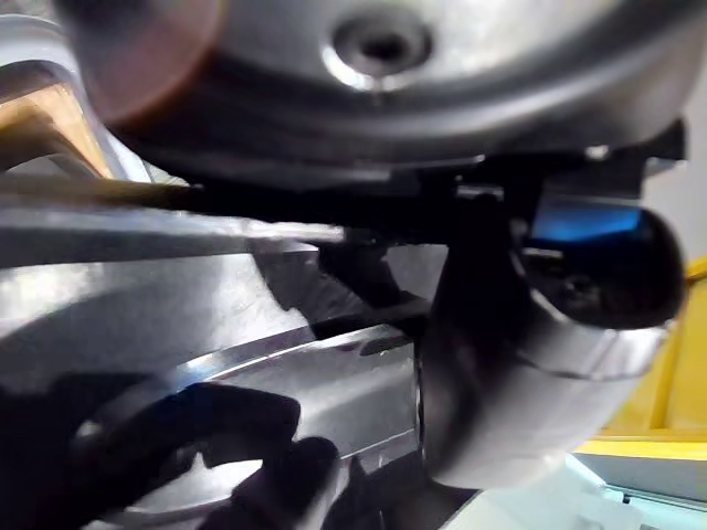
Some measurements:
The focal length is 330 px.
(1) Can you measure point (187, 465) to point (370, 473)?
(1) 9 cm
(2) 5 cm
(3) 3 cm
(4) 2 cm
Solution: 1
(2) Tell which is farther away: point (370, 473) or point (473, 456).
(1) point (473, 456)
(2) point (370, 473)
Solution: 2
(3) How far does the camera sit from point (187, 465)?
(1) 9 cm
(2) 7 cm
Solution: 1
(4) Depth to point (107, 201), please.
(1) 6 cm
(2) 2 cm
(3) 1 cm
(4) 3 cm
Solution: 1
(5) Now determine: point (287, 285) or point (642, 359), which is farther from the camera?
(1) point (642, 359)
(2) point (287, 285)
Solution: 2
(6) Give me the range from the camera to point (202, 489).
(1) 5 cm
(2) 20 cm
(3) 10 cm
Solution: 3
